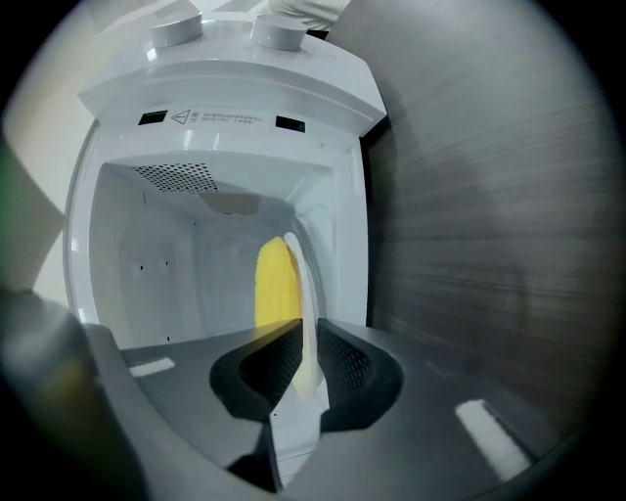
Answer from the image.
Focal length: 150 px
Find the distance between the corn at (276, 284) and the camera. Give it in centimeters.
12.7
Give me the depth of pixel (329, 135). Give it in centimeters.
9.6
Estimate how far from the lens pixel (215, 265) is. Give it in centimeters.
25.6
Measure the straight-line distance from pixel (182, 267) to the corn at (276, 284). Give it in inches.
8.5
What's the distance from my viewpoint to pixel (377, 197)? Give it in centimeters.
12.0
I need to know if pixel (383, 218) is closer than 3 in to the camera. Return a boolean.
false
